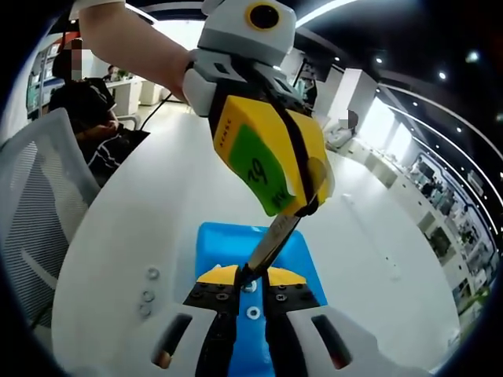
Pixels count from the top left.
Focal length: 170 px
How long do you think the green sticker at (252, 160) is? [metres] 0.029 metres
